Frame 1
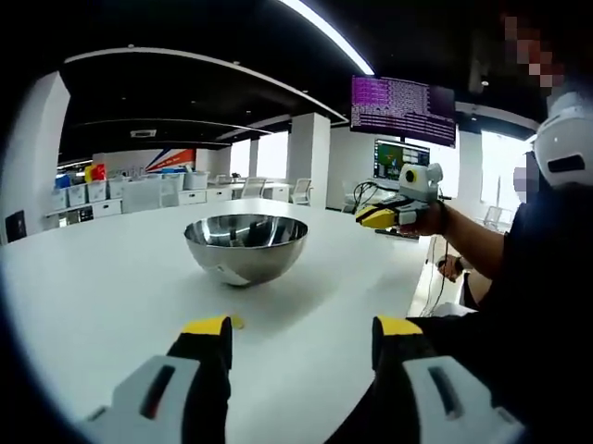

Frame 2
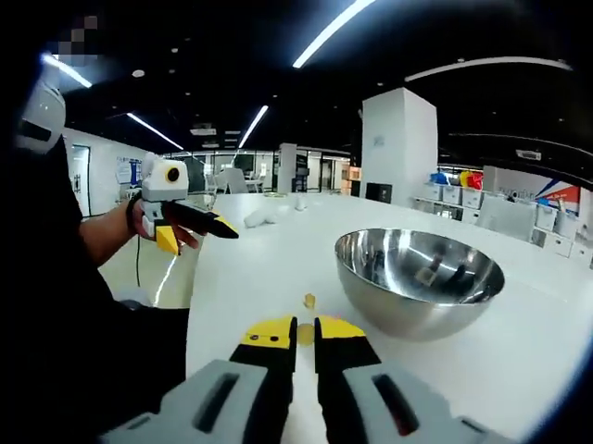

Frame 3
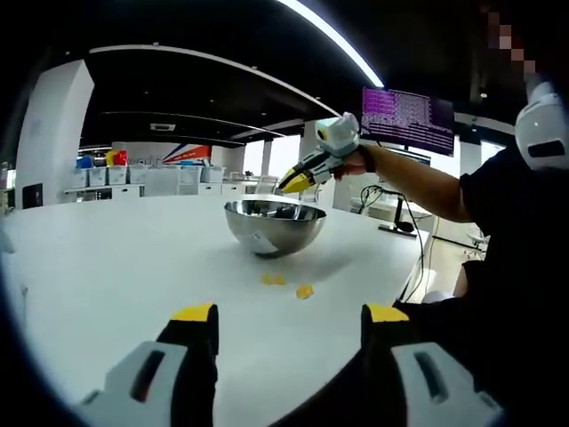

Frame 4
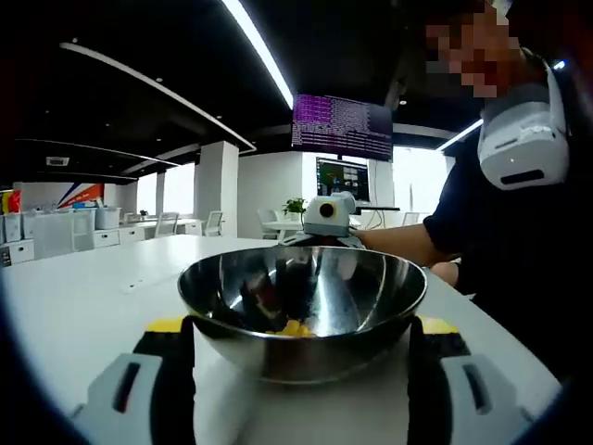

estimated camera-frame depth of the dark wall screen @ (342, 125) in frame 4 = 954 millimeters.
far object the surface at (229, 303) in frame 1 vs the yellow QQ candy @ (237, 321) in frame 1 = The surface at (229, 303) in frame 1.
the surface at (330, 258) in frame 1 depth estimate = 425 millimeters.
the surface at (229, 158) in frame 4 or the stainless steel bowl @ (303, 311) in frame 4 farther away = The surface at (229, 158) in frame 4.
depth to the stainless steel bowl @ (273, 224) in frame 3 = 275 millimeters.
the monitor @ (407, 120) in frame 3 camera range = 834 millimeters.
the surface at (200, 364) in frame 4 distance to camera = 126 millimeters.
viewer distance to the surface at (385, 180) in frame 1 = 923 millimeters.
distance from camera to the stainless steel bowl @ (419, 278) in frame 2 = 216 millimeters.
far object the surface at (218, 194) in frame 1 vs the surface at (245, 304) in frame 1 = The surface at (218, 194) in frame 1.
